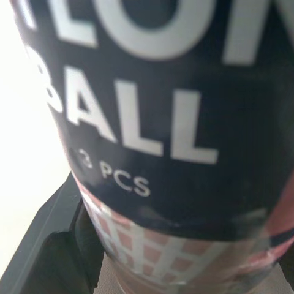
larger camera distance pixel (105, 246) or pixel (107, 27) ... pixel (105, 246)
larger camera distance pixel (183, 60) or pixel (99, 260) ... pixel (99, 260)
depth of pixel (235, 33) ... 3.0 cm
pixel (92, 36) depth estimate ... 3.5 cm
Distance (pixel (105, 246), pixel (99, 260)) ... 1.0 cm
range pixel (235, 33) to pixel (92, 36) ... 2.0 cm
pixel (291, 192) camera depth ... 4.4 cm
